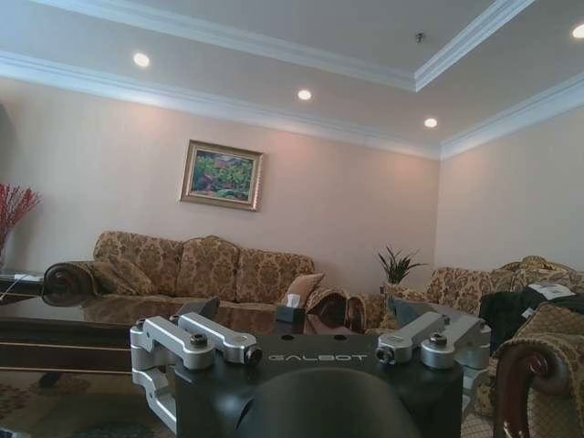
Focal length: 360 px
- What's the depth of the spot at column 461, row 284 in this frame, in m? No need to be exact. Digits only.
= 2.54
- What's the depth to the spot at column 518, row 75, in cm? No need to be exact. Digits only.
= 276
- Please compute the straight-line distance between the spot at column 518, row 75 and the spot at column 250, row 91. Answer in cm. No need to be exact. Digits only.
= 231
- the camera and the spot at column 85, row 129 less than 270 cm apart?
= no
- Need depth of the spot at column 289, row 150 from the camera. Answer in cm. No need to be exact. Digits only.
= 385
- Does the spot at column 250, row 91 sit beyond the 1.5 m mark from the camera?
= yes
